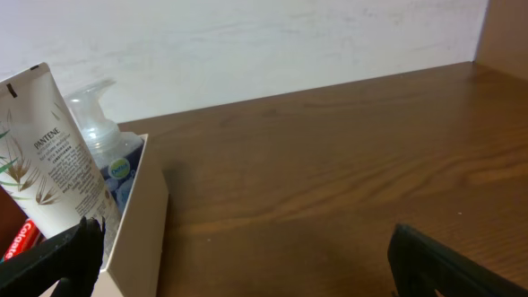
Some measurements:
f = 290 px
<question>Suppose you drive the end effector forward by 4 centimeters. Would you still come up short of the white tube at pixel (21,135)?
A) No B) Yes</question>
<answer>B</answer>
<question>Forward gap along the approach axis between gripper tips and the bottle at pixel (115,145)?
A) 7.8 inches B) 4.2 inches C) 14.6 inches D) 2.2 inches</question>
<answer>A</answer>
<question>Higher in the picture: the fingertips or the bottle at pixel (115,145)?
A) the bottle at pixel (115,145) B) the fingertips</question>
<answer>A</answer>
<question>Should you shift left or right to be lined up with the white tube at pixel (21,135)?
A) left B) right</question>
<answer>A</answer>
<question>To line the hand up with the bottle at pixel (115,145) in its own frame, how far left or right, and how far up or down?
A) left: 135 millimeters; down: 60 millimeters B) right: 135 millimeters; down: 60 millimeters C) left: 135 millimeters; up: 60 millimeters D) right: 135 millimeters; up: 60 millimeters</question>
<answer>A</answer>
